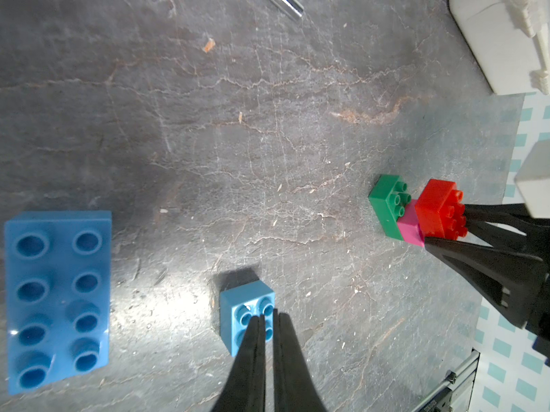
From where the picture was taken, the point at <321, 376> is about 23.2cm away.
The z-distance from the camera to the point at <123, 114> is 10.7cm.
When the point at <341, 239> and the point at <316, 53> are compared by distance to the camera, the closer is the point at <316, 53>.
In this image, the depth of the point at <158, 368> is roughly 13.5cm.
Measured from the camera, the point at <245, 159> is 14.9cm away.
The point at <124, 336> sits 12.2cm from the camera.
